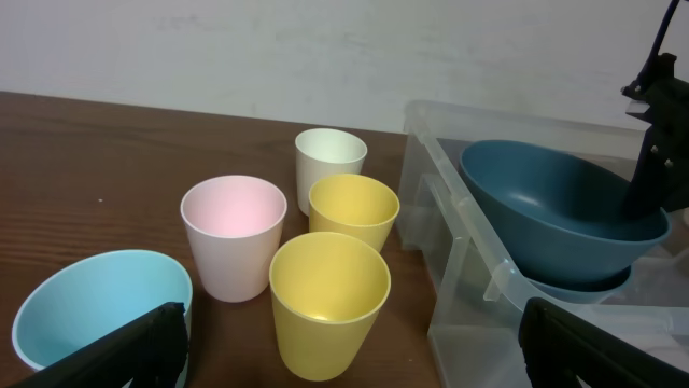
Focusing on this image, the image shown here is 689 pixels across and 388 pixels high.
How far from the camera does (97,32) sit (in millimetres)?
497

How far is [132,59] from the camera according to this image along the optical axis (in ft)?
1.706

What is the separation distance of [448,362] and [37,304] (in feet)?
0.830

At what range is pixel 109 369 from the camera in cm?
6.6

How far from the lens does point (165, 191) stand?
38.9 centimetres

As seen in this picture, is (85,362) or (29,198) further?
(29,198)

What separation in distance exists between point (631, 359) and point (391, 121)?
1.878 feet

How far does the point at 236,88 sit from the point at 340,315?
42.4cm

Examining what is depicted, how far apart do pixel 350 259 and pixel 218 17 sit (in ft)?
1.424

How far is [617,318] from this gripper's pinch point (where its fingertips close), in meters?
0.141

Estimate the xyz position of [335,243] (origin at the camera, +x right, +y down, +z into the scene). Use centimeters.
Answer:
(-0.8, 3.4, 24.9)

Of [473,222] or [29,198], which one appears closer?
[473,222]

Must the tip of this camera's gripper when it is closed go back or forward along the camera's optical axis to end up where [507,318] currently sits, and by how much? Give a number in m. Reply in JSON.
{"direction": "forward", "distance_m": 0.088}

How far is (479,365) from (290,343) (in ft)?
0.388

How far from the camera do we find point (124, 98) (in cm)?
55.0

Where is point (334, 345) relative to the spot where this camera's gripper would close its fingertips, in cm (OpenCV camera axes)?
(-0.7, 5.6, 11.2)

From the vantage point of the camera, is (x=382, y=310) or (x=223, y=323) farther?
(x=382, y=310)

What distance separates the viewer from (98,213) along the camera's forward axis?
343 millimetres

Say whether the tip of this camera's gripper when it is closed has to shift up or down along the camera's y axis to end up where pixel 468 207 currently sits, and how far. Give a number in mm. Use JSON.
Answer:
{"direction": "up", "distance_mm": 26}

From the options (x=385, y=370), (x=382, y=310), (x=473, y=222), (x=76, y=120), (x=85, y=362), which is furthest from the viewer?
(x=76, y=120)

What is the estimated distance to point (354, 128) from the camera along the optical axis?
0.611 meters

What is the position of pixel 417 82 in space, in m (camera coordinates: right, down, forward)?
(0.116, -0.186, 0.576)

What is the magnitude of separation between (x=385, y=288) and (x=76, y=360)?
173 millimetres

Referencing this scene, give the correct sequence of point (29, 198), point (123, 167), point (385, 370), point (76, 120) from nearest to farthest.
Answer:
point (385, 370) < point (29, 198) < point (123, 167) < point (76, 120)

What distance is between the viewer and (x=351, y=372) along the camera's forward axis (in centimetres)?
25.2

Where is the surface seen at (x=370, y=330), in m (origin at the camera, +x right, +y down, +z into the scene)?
(0.019, 0.110, 0.284)

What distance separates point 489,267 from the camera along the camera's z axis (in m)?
0.180
